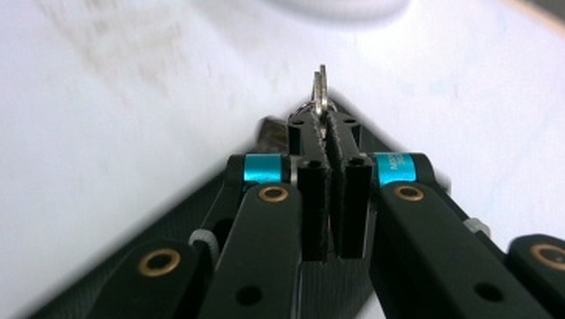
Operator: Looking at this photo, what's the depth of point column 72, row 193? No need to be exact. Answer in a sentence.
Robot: It's roughly 170 millimetres from the lens.
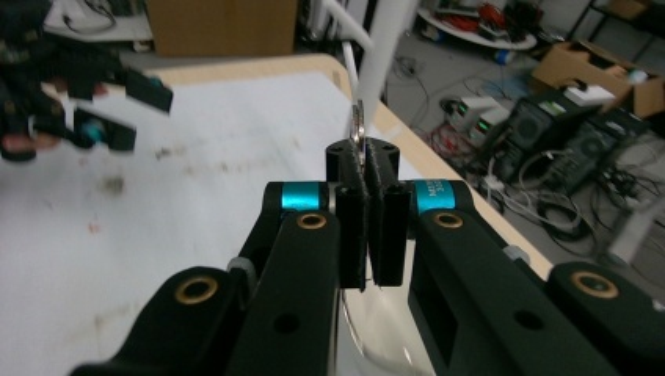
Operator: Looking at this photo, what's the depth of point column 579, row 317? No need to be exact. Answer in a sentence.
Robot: It's roughly 55 millimetres from the lens.
